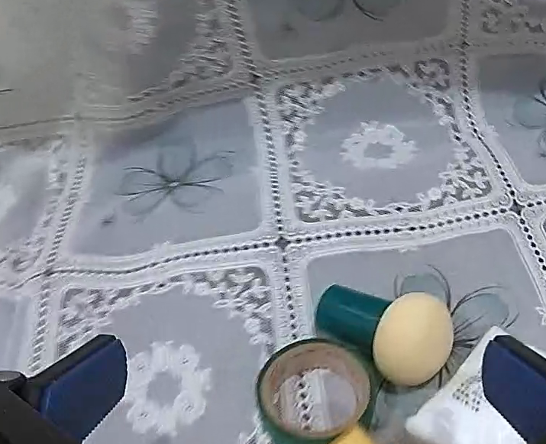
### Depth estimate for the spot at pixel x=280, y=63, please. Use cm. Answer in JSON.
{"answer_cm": 31.3}

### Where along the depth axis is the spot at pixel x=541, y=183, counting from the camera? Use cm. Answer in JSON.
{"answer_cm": 28.4}

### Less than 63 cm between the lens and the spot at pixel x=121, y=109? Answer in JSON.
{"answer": true}

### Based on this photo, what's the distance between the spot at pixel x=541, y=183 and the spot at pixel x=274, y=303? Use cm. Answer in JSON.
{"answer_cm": 15.7}

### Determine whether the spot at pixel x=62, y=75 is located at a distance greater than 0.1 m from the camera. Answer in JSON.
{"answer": true}

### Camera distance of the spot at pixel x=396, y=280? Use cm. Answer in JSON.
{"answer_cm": 26.2}

